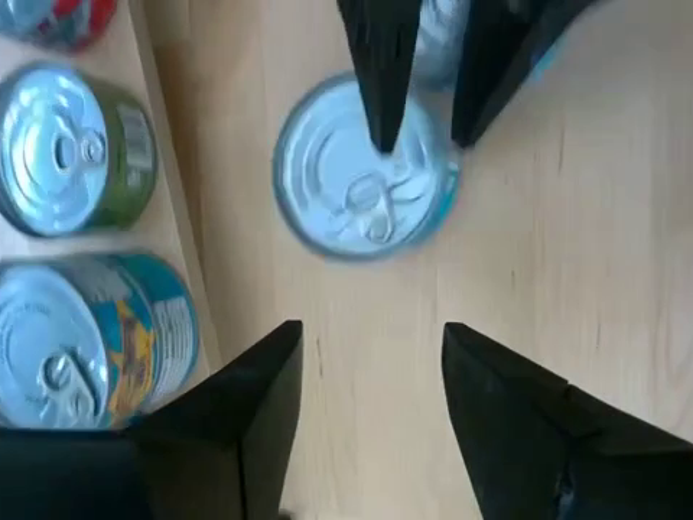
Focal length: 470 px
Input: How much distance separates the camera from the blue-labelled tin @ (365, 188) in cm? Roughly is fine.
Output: Approximately 20 centimeters.
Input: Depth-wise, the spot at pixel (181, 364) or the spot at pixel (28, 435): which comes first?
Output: The spot at pixel (28, 435), it seems.
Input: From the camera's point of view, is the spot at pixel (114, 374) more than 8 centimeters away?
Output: Yes
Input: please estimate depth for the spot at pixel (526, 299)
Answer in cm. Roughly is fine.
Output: The camera is 23 centimeters from the spot at pixel (526, 299).
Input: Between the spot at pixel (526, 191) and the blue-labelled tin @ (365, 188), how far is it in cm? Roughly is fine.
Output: Just about 8 centimeters.
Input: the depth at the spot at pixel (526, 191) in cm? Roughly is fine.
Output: The spot at pixel (526, 191) sits about 22 centimeters away.
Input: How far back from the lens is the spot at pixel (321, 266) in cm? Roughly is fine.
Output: Roughly 26 centimeters.
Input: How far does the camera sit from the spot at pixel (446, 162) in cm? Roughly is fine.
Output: Close to 20 centimeters.
